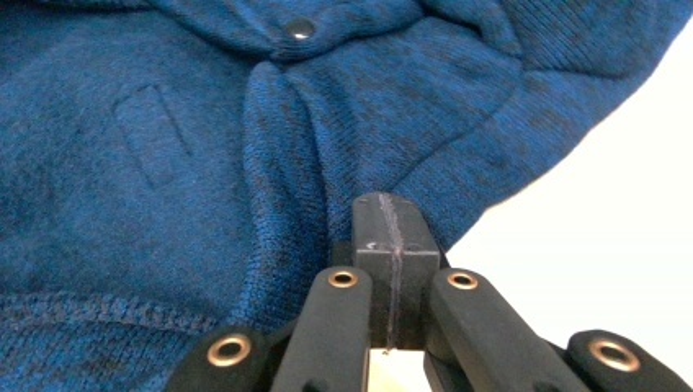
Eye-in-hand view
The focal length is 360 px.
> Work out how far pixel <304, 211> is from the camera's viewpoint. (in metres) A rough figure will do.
0.10 m
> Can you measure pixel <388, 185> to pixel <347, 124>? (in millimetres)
26 mm
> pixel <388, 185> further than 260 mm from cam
no
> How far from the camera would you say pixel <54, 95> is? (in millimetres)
131 mm
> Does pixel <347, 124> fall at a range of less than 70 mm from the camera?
no
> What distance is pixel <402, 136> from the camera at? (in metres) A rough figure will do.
0.12 m
